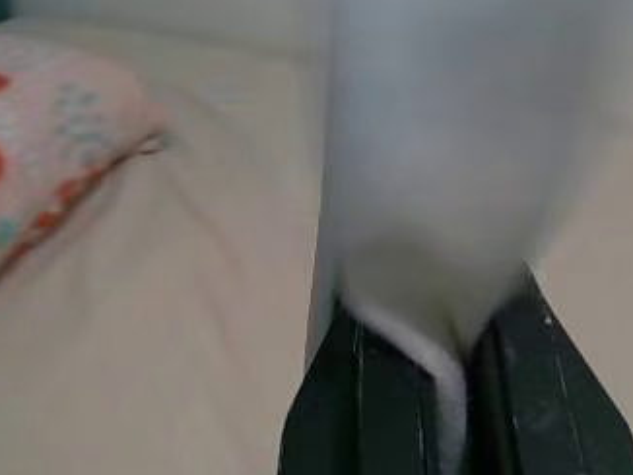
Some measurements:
Input: From where the camera sits, does the spot at (x=175, y=183) lie nearer than the spot at (x=22, y=177)?
Output: no
Input: I'd like to know the distance between the spot at (x=529, y=377) and the spot at (x=220, y=152). I need it in centimeters.
Output: 92.8 centimetres
Input: Could you estimate how far the spot at (x=470, y=346) is from the camera in centimeters?
Output: 7.6 centimetres
Input: The spot at (x=175, y=183) is how far from the spot at (x=470, y=346) in centimeters?
Output: 86.7 centimetres
Input: What depth would a depth sensor at the camera report for the spot at (x=220, y=152) in centimeters?
Output: 98.2 centimetres
Input: distance from the spot at (x=22, y=177) to the spot at (x=327, y=359) in centimeters?
Output: 74.4 centimetres
Input: What's the camera's distance to the spot at (x=461, y=468) in centimeters?
Output: 7.5 centimetres
Input: Tell me how far into the scene the spot at (x=327, y=359) sits, measured from the camera. I need it in centimeters.
Output: 7.5 centimetres
